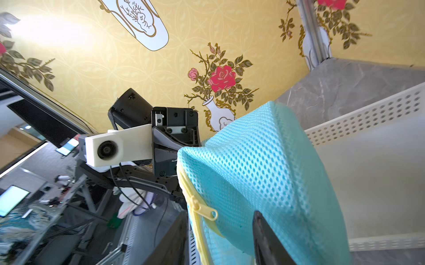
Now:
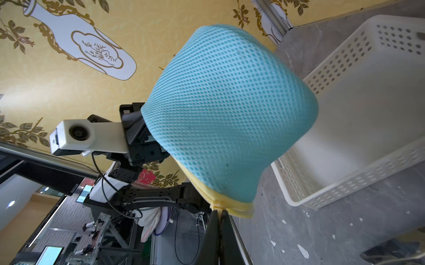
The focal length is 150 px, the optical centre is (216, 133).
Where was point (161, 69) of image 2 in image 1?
[191, 52]
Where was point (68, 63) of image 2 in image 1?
[99, 12]
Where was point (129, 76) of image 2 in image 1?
[158, 48]
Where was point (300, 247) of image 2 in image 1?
out of view
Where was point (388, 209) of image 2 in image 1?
out of view
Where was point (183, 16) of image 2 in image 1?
[231, 7]
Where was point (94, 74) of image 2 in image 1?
[123, 33]
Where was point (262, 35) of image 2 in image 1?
[299, 54]
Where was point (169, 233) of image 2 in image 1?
[148, 217]
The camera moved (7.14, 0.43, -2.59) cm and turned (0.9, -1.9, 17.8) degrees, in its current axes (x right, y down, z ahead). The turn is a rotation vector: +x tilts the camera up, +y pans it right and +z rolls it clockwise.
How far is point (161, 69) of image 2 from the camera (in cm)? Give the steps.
In image 1: (191, 52)
Lens distortion: small, but non-square pixels can throw off triangulation
Depth by eye ≈ 64.8 cm
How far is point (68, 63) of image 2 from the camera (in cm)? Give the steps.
In image 1: (99, 12)
Lens distortion: small, but non-square pixels can throw off triangulation
Depth by eye ≈ 54.1 cm
